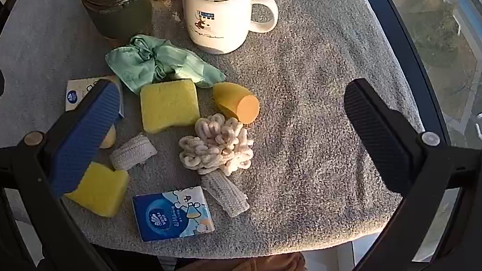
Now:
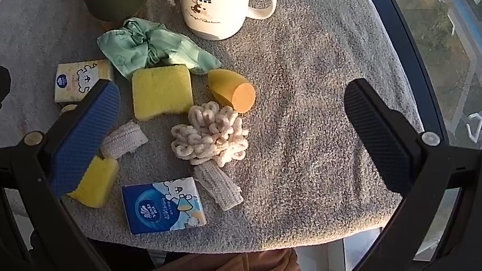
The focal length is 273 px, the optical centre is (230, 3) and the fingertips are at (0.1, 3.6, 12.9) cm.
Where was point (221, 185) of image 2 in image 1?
[228, 193]
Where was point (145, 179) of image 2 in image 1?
[155, 189]
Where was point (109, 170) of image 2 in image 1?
[120, 181]
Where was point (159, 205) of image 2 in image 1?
[169, 213]
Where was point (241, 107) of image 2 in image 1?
[245, 118]
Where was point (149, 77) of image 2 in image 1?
[156, 92]
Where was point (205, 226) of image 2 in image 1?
[213, 232]
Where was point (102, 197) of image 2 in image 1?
[114, 207]
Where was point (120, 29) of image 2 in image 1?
[127, 46]
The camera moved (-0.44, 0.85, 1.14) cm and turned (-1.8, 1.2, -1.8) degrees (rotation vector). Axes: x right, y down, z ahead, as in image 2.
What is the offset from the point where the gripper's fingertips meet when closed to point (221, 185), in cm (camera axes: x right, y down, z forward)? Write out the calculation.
Same point in image 1: (228, 193)
Lens distortion: too large to triangulate
Estimated depth ≈ 21.8 cm
Right of the camera ≈ -0.9 cm
Down from the camera ≈ 17.3 cm
From the fingertips = (right, down, depth) - fingertips = (-0.9, 17.3, 21.8) - (0.1, 3.6, 12.9) = (-1.0, 13.7, 8.9) cm
Would closing now pinch that exact spot? no
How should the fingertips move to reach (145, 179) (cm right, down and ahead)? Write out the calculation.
Same point in image 1: (155, 189)
Lens distortion: too large to triangulate
Estimated depth ≈ 23.5 cm
Right of the camera ≈ -9.0 cm
Down from the camera ≈ 18.6 cm
From the fingertips = (right, down, depth) - fingertips = (-9.0, 18.6, 23.5) - (0.1, 3.6, 12.9) = (-9.1, 15.0, 10.6) cm
Would closing now pinch that exact spot? no
